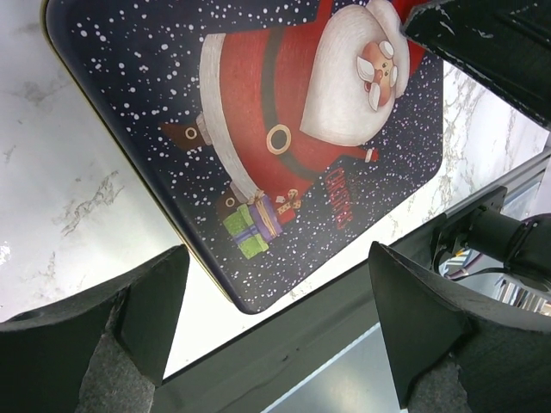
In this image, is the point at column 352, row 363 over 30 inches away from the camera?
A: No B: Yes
A
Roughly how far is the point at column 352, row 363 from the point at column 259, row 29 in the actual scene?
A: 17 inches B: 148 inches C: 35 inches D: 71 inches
A
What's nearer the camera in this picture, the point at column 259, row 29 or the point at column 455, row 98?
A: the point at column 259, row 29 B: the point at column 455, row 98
A
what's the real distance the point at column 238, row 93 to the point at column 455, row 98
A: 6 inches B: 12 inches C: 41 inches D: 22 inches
B
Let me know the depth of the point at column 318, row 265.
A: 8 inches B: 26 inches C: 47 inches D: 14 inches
A
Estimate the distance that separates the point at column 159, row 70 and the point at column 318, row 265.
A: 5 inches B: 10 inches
A
